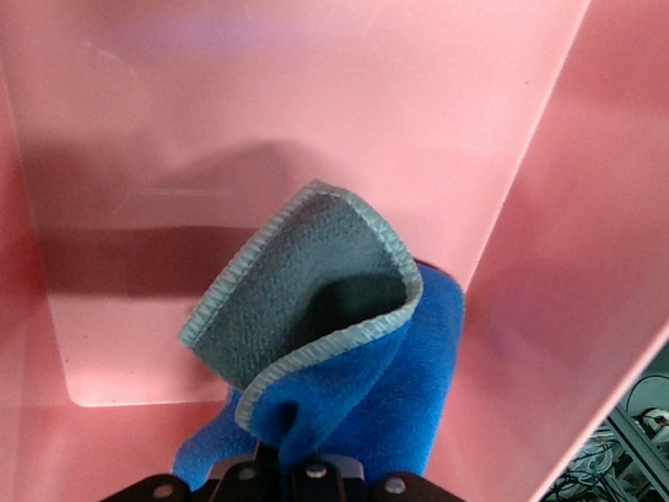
Under 23 centimetres from the camera, the blue cloth @ [348, 367]? (yes/no)
Yes.

Work out how far the pink bin @ [237, 84] is from the camera's viewpoint. [cm] Reply in plain English.
From where the picture was taken, the pink bin @ [237, 84] is about 18.3 centimetres away.

What's the depth of point [327, 235] in this frame in cm? Reply in plain English.
As far as I can tell, point [327, 235] is 14.6 centimetres from the camera.

Depth comparison between point [265, 30] and point [322, 300]: which is farther? Reply in plain English.
Comparing point [265, 30] with point [322, 300], the object at greater depth is point [265, 30].

